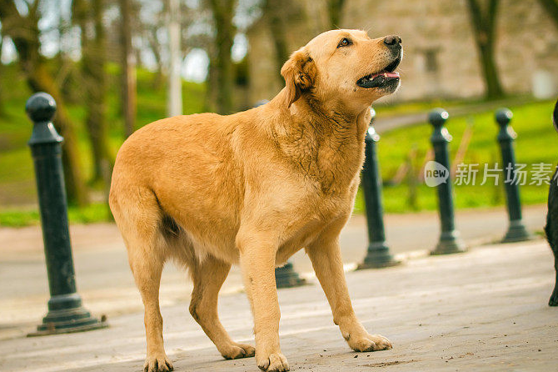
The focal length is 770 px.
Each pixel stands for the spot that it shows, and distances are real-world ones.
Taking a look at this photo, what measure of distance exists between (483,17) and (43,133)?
1260 inches

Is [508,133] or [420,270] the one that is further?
[508,133]

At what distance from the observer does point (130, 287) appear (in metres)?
9.25

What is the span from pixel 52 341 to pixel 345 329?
9.40 ft

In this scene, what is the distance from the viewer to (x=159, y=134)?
4.95 meters

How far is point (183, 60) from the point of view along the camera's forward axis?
3773 cm

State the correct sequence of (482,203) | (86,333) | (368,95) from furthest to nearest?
(482,203) → (86,333) → (368,95)

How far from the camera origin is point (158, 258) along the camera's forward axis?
187 inches

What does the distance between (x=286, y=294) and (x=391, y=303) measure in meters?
1.55

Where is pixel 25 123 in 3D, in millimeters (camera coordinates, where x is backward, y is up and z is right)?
(-44509, 3653, -14733)

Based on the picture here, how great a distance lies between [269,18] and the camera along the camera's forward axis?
32.5 meters

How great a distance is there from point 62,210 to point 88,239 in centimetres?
941

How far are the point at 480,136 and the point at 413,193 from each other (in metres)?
10.6

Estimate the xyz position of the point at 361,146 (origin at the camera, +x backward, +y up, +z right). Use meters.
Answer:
(-4.37, 0.23, 0.47)

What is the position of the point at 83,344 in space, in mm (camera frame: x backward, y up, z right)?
(-5924, -1221, -1503)

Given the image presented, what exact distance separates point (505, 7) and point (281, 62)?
20.3 metres

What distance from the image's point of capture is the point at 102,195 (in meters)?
25.6

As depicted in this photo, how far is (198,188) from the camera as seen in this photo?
4.60 meters

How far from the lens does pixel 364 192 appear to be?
9.09 meters

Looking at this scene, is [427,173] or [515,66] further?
[515,66]

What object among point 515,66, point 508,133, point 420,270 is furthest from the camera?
point 515,66

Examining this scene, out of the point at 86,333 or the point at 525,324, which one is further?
the point at 86,333

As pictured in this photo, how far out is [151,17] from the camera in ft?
124
